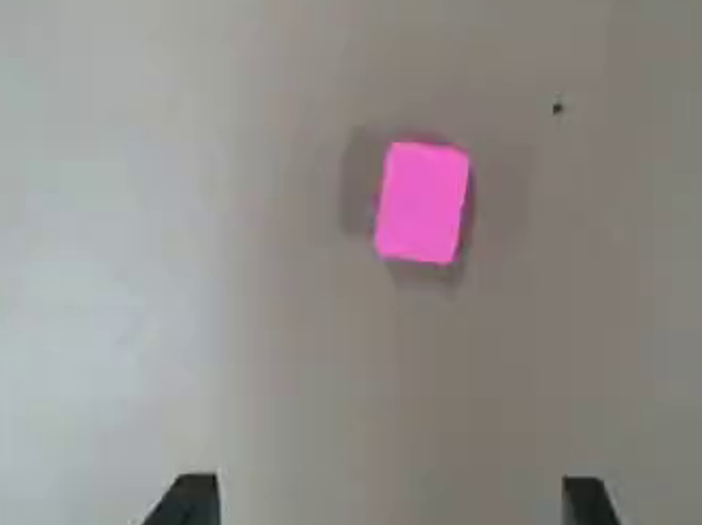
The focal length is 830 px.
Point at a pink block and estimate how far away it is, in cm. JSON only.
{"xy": [426, 179], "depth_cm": 23.3}
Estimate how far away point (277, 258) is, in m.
0.244
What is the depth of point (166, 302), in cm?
24.5
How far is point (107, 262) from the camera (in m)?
0.242
